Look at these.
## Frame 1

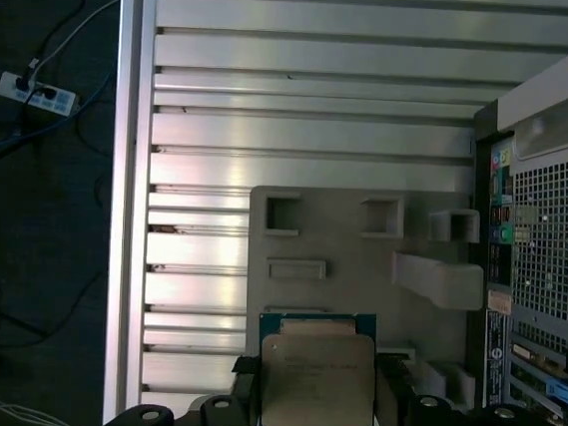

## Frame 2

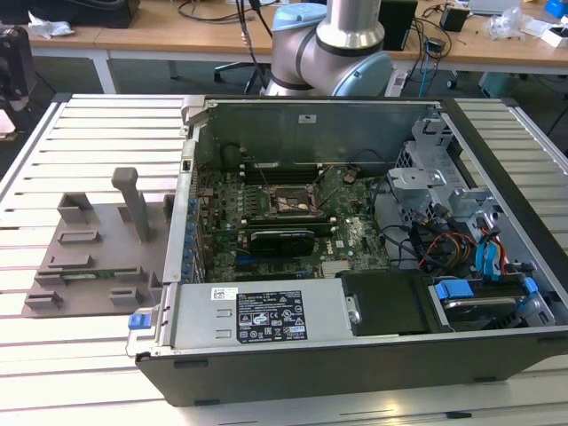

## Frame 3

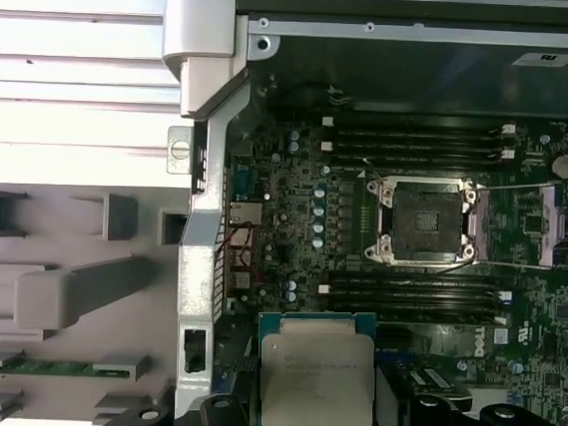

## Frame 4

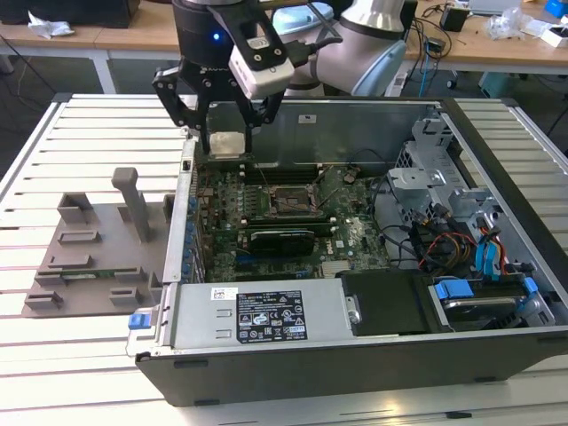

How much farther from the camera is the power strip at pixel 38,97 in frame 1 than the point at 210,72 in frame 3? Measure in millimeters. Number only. 995
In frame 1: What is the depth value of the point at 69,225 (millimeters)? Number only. 1188
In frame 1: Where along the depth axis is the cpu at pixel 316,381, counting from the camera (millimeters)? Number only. 143
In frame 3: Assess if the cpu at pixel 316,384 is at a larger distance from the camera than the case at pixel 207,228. No
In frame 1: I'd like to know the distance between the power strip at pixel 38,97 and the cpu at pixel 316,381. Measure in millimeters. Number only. 1341
